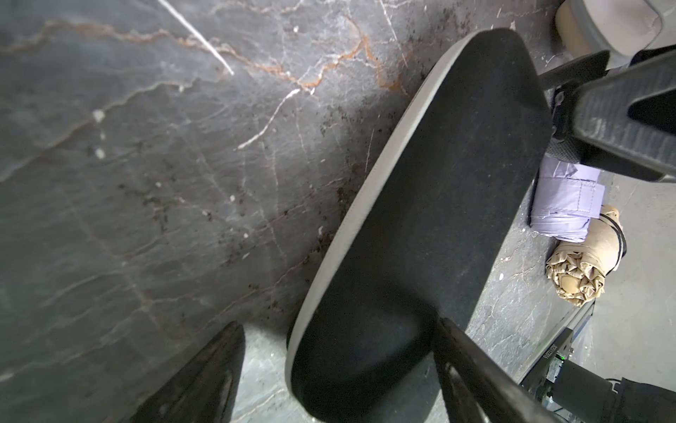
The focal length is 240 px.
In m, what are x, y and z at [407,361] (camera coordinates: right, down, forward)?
(0.029, 0.062, 0.098)

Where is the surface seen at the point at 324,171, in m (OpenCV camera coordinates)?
(-0.006, -0.013, 0.106)

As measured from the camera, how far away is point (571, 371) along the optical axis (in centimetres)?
34.3

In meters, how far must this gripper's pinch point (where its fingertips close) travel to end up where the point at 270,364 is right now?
0.036

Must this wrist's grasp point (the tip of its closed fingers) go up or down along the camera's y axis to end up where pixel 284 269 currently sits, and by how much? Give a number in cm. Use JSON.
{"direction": "up", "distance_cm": 2.3}

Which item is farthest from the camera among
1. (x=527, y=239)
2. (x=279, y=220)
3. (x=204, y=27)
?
(x=527, y=239)

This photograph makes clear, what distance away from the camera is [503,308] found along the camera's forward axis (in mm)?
251

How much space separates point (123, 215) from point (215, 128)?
1.46 inches

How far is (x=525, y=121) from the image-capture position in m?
0.122

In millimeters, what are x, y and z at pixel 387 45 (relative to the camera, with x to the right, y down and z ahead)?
(25, -72, 115)

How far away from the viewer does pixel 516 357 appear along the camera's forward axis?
30.2cm

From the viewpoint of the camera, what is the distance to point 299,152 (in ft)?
0.323

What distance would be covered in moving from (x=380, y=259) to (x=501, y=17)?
192 millimetres

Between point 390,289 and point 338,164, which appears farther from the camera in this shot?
point 338,164

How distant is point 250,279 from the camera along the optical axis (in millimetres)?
95

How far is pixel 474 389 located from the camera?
0.067 metres

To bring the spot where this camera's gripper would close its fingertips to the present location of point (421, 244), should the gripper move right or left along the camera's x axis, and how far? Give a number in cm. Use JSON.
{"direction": "right", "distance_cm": 3.3}

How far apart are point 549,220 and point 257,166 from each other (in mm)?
281

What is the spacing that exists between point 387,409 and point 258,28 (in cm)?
14.5

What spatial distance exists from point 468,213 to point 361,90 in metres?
0.072

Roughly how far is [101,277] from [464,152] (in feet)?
0.433

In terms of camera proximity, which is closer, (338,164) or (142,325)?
(142,325)

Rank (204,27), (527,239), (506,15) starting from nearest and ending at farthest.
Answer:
(204,27)
(506,15)
(527,239)

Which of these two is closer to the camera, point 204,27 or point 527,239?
point 204,27

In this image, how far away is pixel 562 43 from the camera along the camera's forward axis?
0.230 metres

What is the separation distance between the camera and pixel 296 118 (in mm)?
96

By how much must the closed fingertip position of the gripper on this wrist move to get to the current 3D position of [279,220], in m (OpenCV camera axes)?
(-0.024, -0.044, 0.003)
